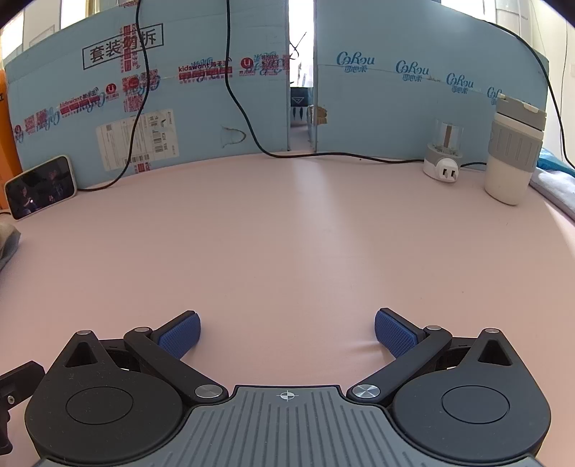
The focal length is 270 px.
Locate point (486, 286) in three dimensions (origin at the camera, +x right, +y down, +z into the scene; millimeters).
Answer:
(157, 30, 169)

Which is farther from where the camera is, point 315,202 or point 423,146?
point 423,146

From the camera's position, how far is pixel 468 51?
0.263 m

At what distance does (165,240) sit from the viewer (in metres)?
0.222

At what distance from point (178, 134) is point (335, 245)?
0.940 ft

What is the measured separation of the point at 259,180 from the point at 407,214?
0.174m

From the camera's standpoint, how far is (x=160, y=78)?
28.4 centimetres

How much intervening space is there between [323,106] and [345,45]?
101 millimetres

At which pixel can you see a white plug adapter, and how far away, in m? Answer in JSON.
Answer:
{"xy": [442, 167], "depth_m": 0.306}

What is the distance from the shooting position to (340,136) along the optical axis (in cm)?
37.5

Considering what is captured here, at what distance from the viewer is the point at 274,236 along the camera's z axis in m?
0.225

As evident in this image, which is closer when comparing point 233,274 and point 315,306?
point 315,306

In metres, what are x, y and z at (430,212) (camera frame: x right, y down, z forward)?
(0.152, -0.039, 0.260)

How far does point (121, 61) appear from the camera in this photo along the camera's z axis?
250 millimetres

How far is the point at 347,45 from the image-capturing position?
0.941ft

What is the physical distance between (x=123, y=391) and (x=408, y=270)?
19.2 cm

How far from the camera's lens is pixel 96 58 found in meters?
0.230
